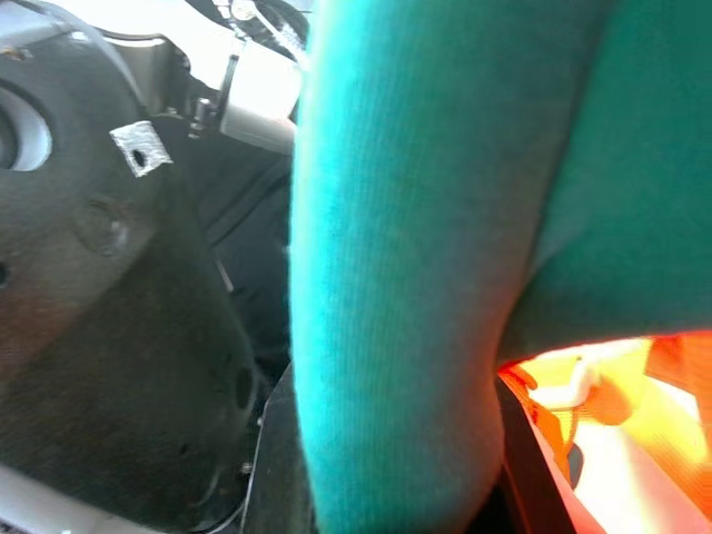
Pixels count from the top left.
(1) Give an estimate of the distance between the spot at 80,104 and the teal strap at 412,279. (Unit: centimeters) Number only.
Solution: 21.1
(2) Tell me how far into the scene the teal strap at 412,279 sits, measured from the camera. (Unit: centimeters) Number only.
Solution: 6.1
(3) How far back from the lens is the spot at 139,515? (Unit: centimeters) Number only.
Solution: 22.4
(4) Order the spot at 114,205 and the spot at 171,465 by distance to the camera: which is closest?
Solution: spot at 114,205
